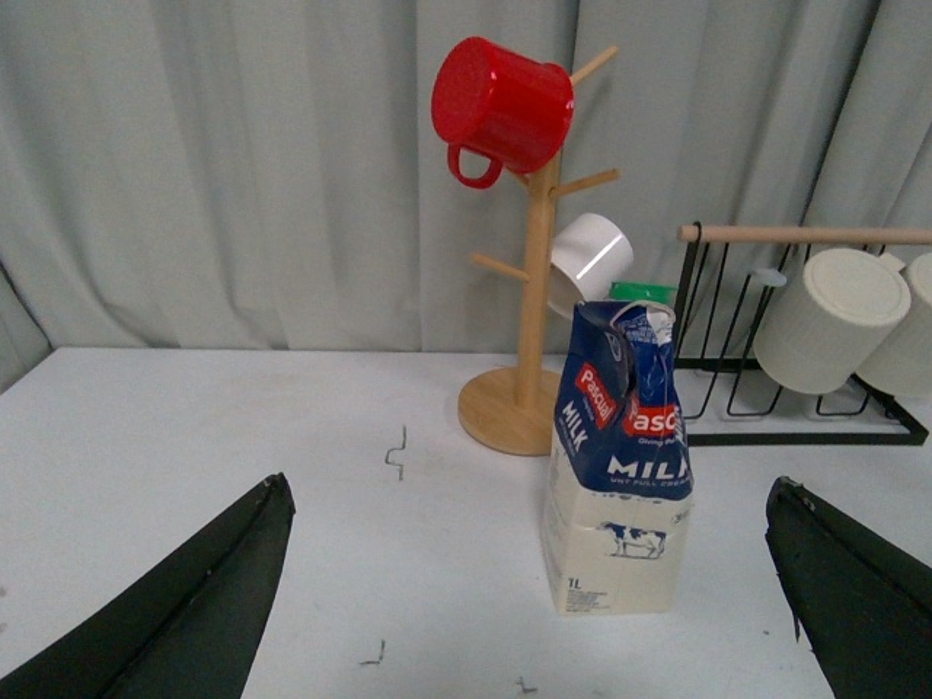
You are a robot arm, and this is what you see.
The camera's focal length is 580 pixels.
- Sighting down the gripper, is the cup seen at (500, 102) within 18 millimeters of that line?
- no
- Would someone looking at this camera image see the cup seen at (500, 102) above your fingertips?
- yes
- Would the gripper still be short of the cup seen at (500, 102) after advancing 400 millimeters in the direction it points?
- no
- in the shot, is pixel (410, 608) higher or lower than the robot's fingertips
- lower
